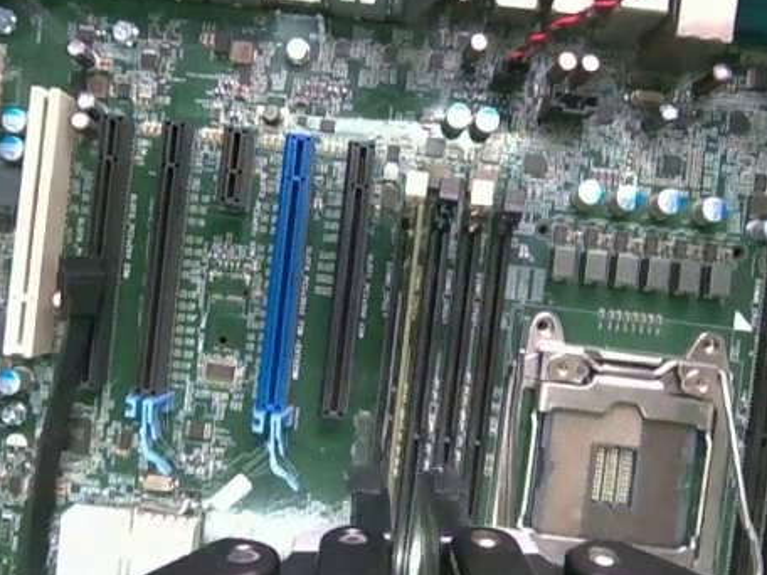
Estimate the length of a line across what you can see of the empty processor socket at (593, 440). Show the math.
Real size ≈ 7.3 cm
Edges: (513, 432), (729, 454)
Size in pixels = √((729 - 513)² + (454 - 432)²) = 217 px
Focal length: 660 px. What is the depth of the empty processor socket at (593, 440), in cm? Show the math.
Depth = focal length × real size / size in pixels = 660 × 7.3 / 217 = 22.2 cm
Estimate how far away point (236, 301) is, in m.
0.224
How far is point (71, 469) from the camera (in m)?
0.225
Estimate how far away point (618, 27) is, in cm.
21.0
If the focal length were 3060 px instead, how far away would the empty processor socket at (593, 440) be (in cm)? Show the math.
Depth = focal length × real size / size in pixels = 3060 × 7.3 / 217 = 102.9 cm
